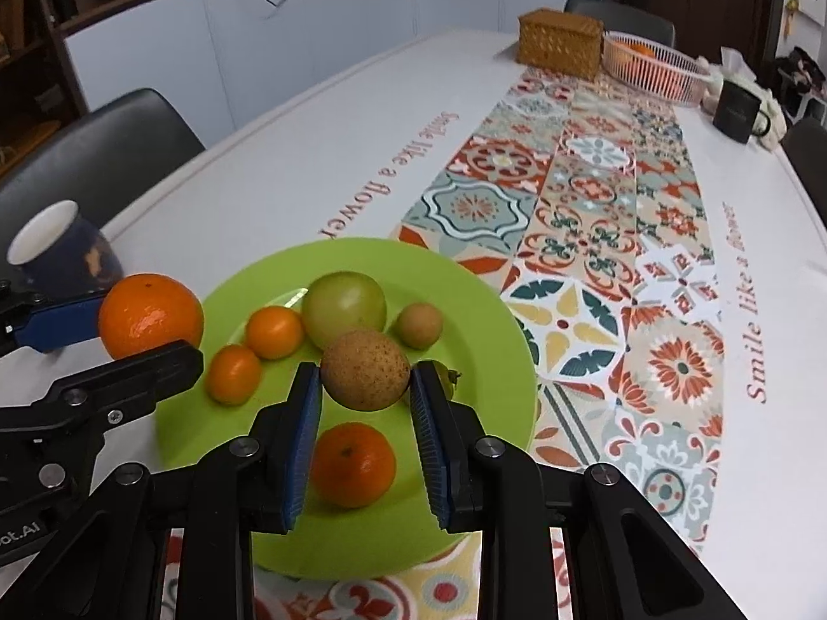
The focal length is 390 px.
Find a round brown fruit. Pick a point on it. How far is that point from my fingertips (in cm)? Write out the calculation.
Where the fingertips would meet: pixel (369, 375), depth ≈ 12.9 cm
Round brown fruit: pixel (365, 370), depth ≈ 10.7 cm
Ahead = object depth − fingertip depth = 10.7 − 12.9 = -2.2 cm
Right of the fingertips ≈ -0.1 cm
Down from the fingertips ≈ -0.8 cm
Straight-line distance = √(ahead² + right² + down²) = √((-2.2)² + (-0.1)² + (-0.8)²) = 2.3 cm
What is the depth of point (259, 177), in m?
0.40
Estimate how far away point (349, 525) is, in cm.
15.6
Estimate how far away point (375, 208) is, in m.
0.34
